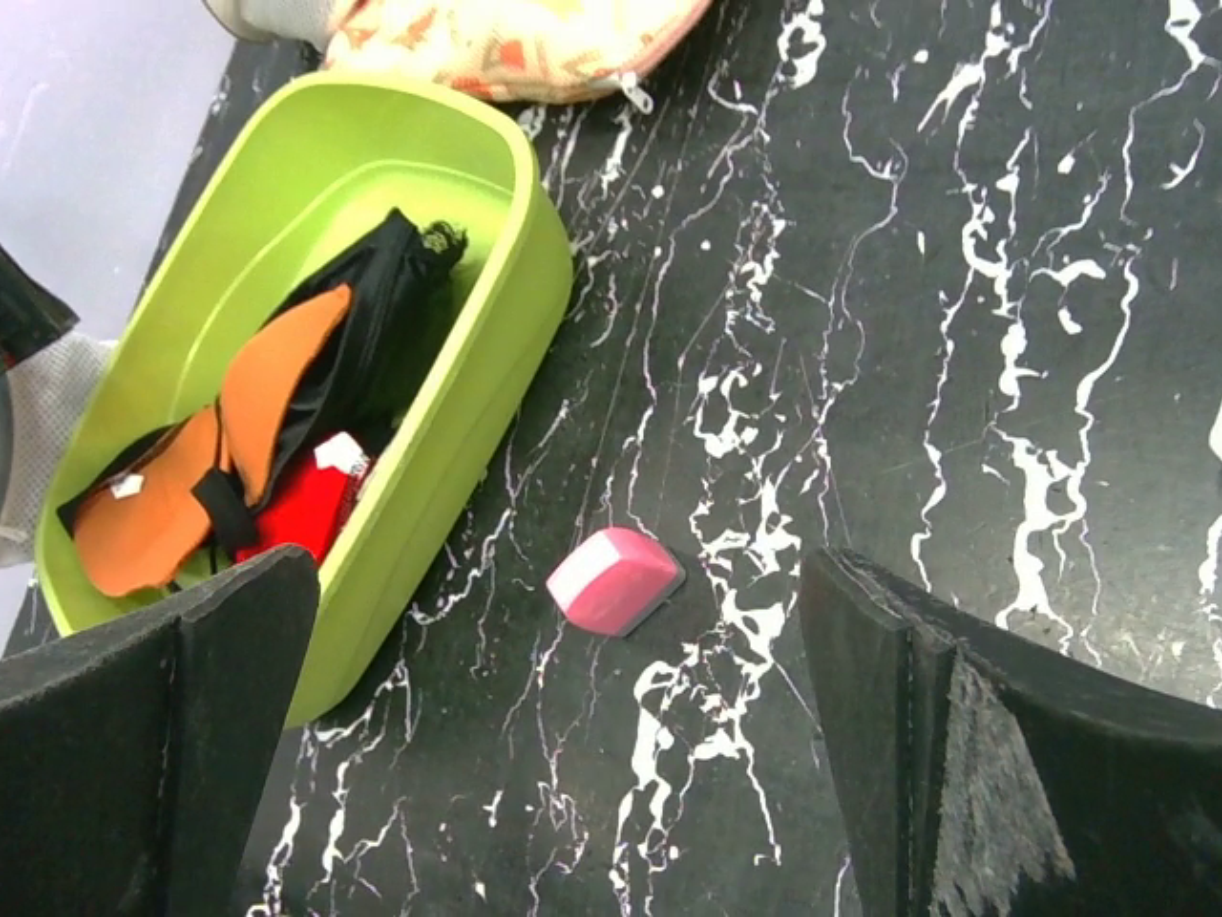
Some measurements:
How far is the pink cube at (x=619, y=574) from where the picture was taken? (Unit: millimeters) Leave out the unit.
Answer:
324
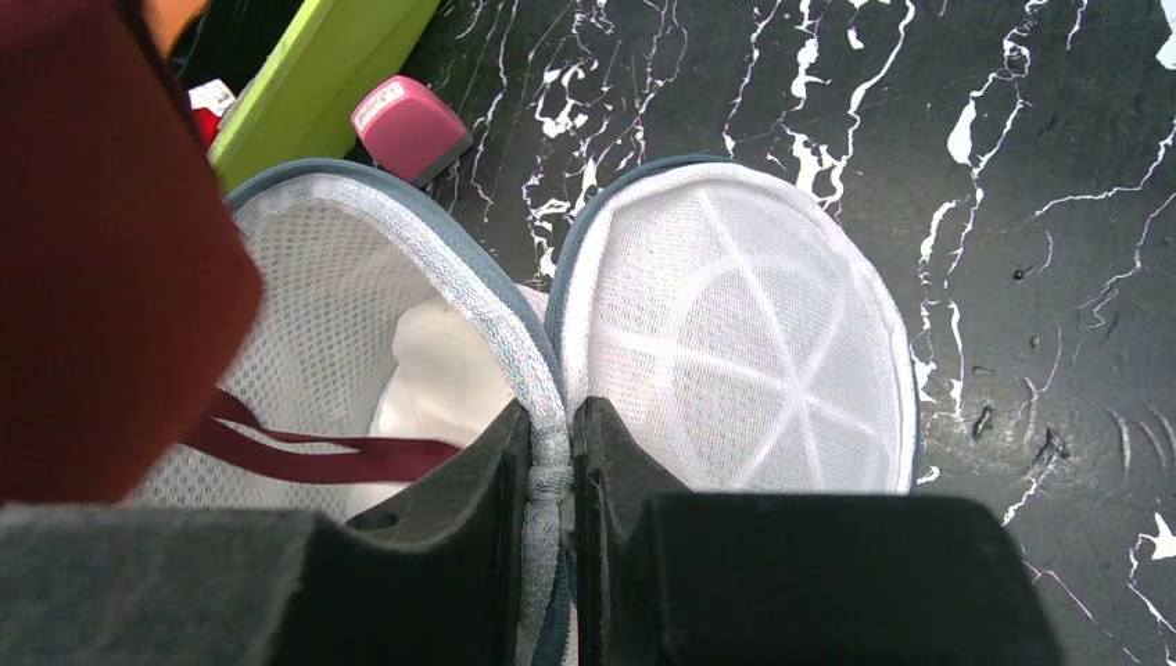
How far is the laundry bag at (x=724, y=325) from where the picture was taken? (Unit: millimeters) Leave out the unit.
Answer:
176
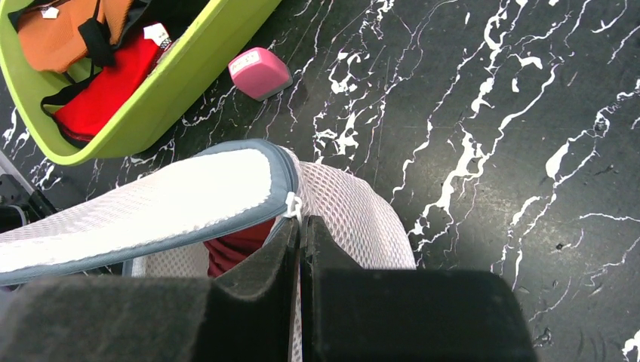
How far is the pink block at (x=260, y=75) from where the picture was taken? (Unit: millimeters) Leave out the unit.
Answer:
289
